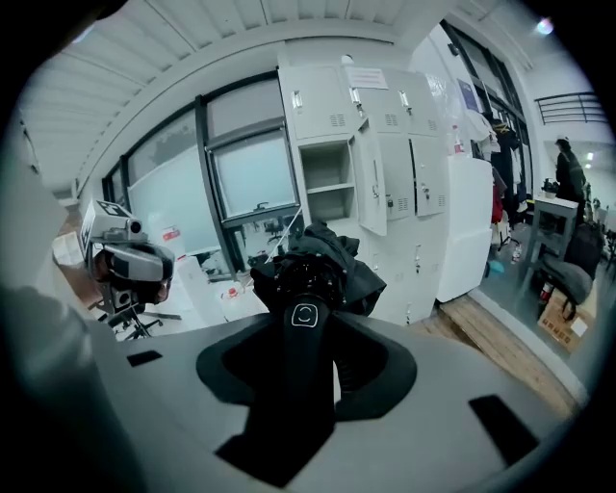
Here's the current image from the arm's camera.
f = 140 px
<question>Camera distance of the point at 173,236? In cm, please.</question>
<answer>99 centimetres</answer>
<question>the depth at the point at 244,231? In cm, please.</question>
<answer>151 centimetres</answer>
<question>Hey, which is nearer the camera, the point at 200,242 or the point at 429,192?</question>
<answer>the point at 429,192</answer>
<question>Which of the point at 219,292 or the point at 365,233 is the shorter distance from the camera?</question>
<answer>the point at 365,233</answer>
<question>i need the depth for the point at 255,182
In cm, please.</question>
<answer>135 centimetres</answer>
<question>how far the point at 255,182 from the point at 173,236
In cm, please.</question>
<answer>92 centimetres</answer>
